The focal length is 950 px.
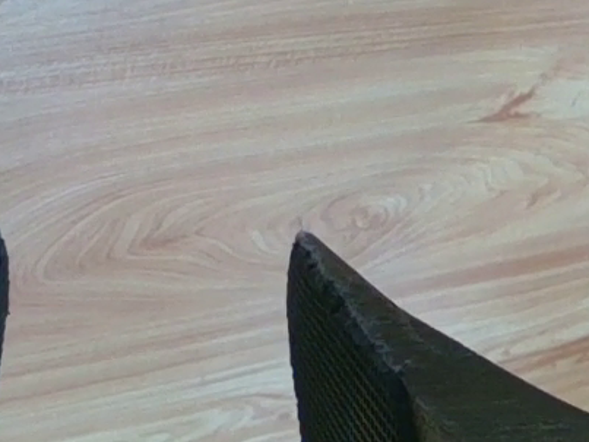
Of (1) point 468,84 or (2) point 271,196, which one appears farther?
(1) point 468,84

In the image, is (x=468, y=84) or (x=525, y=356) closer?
(x=468, y=84)

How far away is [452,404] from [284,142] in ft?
0.698

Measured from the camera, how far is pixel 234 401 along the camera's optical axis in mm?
359

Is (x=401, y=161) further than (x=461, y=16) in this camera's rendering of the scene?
Yes

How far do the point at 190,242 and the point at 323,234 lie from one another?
0.175 ft

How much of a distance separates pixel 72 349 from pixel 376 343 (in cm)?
21.2

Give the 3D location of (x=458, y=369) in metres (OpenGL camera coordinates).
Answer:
(0.015, -0.014, -0.099)

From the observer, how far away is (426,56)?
310 mm

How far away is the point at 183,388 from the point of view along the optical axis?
0.339 metres

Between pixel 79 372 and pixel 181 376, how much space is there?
42mm

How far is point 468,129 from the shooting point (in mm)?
342

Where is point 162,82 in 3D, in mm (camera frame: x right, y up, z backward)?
(-37, 38, -258)

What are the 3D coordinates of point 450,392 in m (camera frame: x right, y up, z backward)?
(0.014, -0.015, -0.092)

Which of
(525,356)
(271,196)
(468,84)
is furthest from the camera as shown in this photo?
(525,356)

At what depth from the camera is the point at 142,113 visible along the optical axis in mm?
260

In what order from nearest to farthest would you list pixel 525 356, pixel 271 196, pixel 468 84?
pixel 271 196 → pixel 468 84 → pixel 525 356

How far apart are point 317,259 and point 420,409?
0.173 ft

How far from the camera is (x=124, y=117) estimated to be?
25.8 centimetres

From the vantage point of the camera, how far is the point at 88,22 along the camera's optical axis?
0.769 ft

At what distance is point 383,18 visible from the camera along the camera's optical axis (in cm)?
29.0

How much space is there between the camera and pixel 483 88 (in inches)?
13.14

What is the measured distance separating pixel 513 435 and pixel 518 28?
265 millimetres
